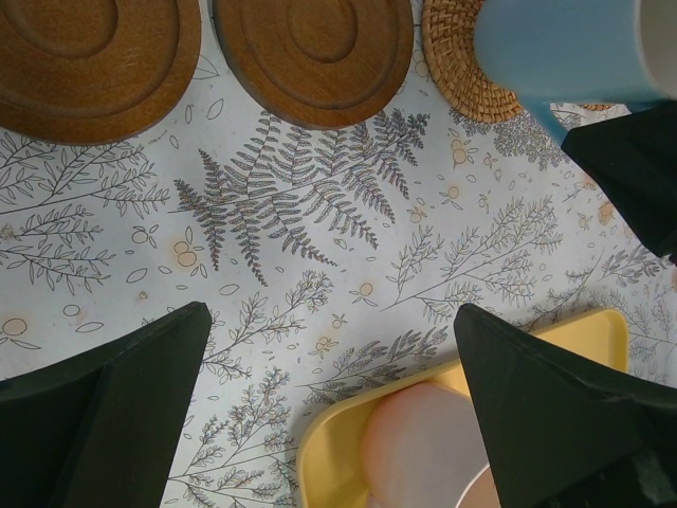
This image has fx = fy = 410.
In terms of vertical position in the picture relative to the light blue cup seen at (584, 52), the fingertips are further down.
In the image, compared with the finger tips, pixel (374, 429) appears lower.
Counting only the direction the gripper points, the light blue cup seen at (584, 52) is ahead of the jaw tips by 4.0 inches.
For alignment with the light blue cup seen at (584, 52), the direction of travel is right.
